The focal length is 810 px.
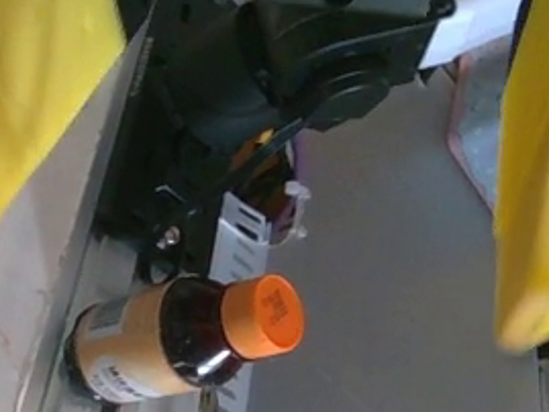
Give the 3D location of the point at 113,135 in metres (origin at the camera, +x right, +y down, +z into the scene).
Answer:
(-0.080, -0.035, 0.395)

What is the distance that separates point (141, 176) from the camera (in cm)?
38.6

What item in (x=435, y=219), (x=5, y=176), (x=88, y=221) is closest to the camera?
(x=5, y=176)

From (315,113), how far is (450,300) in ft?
1.12

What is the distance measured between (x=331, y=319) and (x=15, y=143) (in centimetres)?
41.8

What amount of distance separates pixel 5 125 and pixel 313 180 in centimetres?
44.6

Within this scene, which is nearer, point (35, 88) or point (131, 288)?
point (35, 88)

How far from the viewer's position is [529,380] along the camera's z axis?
74.5 cm

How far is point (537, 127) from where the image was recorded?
3.45 inches

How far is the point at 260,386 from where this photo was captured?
427 mm

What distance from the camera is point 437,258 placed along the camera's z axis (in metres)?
0.66

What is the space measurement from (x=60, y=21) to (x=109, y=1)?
20 mm

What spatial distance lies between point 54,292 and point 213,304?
0.08 meters

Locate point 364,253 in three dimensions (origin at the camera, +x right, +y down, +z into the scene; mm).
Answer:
(61, 34, 567)

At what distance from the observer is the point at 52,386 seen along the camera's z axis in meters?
0.32

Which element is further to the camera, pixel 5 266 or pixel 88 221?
pixel 88 221

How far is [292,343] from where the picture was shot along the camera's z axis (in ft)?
0.96

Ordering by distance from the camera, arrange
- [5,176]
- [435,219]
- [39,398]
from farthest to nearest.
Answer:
1. [435,219]
2. [39,398]
3. [5,176]

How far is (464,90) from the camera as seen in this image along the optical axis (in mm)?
737

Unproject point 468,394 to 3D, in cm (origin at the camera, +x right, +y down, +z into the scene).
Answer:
(15.0, 14.8, 63.3)

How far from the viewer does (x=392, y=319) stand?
0.57 m

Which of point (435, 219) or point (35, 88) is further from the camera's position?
point (435, 219)

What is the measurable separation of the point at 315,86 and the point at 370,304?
0.24 meters
